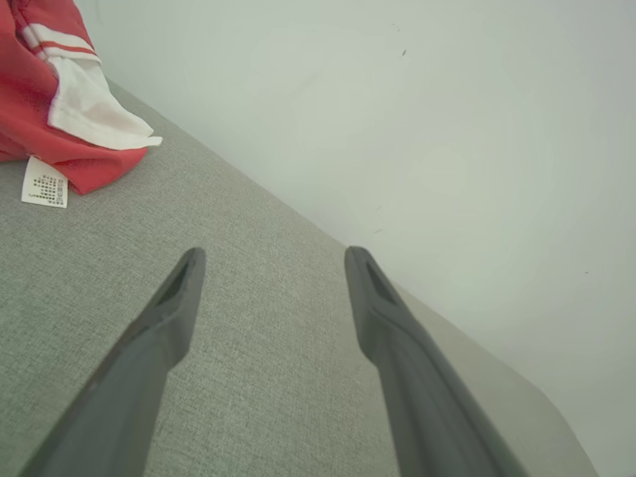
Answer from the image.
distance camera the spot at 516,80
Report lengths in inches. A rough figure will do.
Roughly 22 inches
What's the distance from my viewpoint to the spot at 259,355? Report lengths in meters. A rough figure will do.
Roughly 0.24 meters
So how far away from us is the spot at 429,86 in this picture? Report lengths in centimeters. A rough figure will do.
Roughly 56 centimeters
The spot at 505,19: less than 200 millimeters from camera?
No
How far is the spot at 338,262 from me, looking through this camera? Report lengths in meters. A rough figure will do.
Roughly 0.44 meters
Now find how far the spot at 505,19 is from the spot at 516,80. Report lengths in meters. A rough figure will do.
Roughly 0.09 meters
